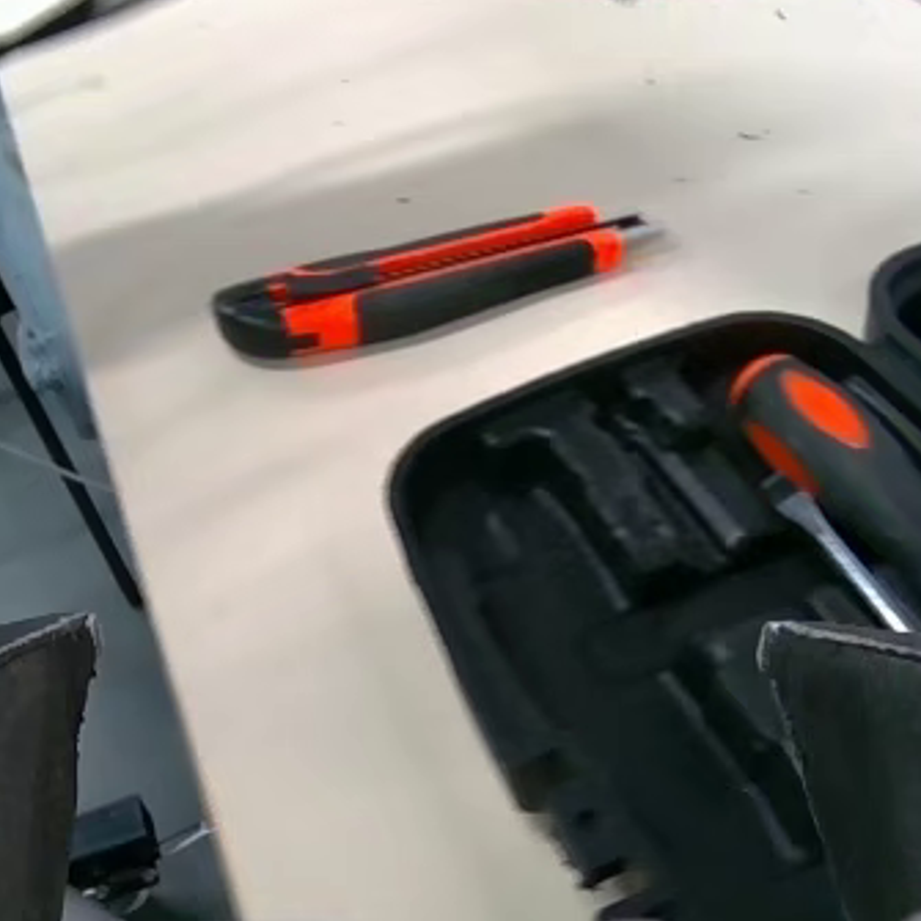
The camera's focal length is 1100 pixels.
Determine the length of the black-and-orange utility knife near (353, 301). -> 15.3 cm
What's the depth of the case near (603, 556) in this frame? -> 27.6 cm
